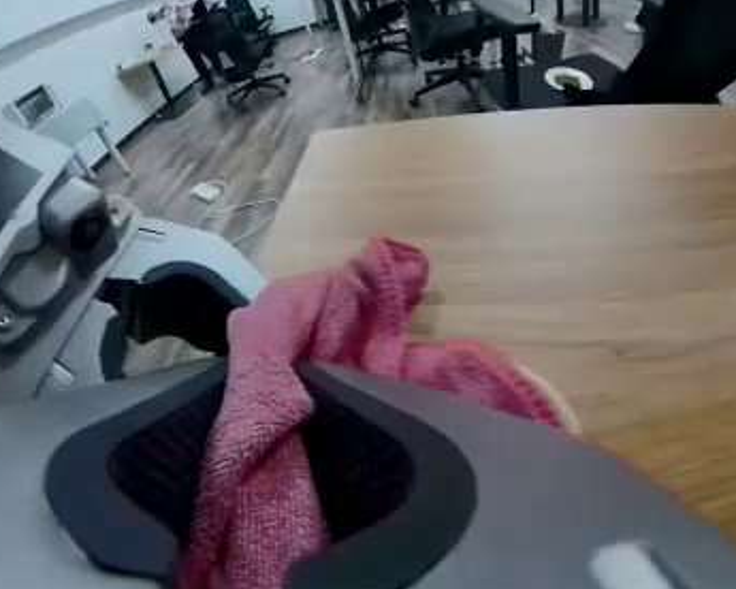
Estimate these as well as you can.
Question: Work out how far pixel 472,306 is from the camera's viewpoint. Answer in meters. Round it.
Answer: 0.2 meters

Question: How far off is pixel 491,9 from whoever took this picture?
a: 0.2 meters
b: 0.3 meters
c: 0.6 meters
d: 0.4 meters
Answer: c

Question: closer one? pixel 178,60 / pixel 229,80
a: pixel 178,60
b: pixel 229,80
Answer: b

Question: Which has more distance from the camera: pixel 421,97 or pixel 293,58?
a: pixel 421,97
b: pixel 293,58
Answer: b

